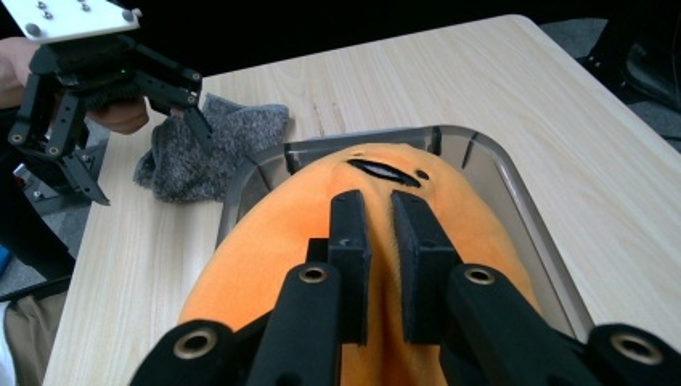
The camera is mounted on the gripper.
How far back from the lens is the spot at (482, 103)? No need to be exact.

The estimated depth of the spot at (482, 103) from the camera is 41 cm.

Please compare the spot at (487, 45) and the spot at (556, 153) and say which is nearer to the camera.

Of the spot at (487, 45) and the spot at (556, 153), the lower depth value goes to the spot at (556, 153).

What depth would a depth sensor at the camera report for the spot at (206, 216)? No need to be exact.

Seen from the camera, the spot at (206, 216) lies at a depth of 35 cm.

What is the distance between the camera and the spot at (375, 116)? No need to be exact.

The z-distance from the camera to the spot at (375, 116) is 42 cm.

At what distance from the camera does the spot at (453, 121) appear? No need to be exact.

Looking through the camera, the spot at (453, 121) is about 40 cm away.

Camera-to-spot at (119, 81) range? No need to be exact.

From the viewpoint of this photo, the spot at (119, 81) is 28 cm away.

